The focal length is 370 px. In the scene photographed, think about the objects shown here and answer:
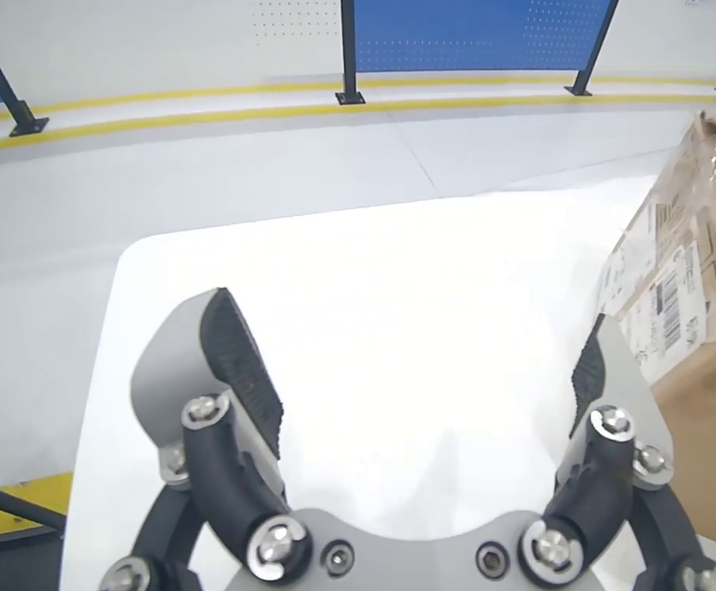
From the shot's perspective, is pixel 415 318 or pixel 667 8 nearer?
pixel 415 318

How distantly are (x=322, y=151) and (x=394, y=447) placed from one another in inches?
63.76

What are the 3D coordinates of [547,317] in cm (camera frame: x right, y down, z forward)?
(17.1, 2.0, 31.7)

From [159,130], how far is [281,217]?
2.983 ft

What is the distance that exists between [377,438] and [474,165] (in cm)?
159.4

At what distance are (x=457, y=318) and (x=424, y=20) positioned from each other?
200.7 cm

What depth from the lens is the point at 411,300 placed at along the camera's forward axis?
0.337 metres

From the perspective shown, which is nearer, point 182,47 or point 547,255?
point 547,255

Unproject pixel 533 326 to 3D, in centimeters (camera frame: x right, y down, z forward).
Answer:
(15.5, 2.8, 31.1)

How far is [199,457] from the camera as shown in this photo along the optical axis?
0.249ft

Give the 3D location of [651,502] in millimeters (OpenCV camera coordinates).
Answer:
(61, 44, 68)

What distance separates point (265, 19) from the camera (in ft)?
5.510

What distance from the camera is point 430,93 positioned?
6.533ft

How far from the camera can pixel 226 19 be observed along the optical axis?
5.426ft

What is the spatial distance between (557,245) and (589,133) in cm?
193.7

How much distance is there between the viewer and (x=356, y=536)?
0.201 ft

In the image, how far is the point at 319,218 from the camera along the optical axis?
1.358 ft

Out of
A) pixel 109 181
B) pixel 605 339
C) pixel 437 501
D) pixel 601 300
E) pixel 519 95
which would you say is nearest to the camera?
pixel 605 339

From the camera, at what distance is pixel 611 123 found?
1893 millimetres

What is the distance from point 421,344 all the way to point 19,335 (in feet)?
4.120

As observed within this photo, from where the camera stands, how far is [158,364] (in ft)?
0.300

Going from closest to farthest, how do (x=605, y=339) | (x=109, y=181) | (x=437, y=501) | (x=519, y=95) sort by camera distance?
(x=605, y=339) < (x=437, y=501) < (x=109, y=181) < (x=519, y=95)

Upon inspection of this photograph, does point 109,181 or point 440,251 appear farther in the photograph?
point 109,181
